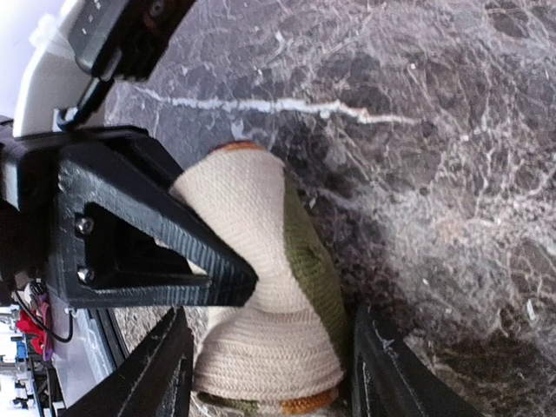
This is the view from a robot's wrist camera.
(1) Estimate depth: the point at [241, 297].
Options: 63 mm | 140 mm | 94 mm
Solution: 94 mm
(2) Which of the point at [249, 126] and the point at [347, 194] is at the front, depth-wise?
Options: the point at [249, 126] | the point at [347, 194]
Solution: the point at [347, 194]
(3) what depth is the point at [96, 239] at
Options: 397 mm | 196 mm | 97 mm | 48 mm
Solution: 97 mm
(4) Compute the depth of the point at [323, 36] in camera coordinates.
Options: 236 mm | 119 mm
Solution: 119 mm
(5) distance camera the point at [512, 225]
Options: 65 mm | 35 mm | 121 mm
Solution: 65 mm
(6) Depth of the point at [481, 254] from the viewer?
Options: 153 mm | 70 mm
Solution: 70 mm
